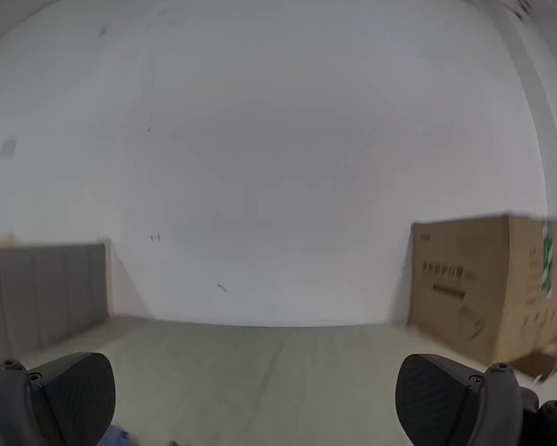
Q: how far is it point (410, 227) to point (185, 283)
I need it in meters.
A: 1.120 m.
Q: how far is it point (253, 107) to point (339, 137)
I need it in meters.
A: 0.446 m.
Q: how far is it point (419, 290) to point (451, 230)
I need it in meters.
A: 0.357 m.
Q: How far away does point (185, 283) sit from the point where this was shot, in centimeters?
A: 109.6 cm.
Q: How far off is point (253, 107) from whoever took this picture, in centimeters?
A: 117.0 cm.
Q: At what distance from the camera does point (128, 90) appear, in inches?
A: 45.3 in.
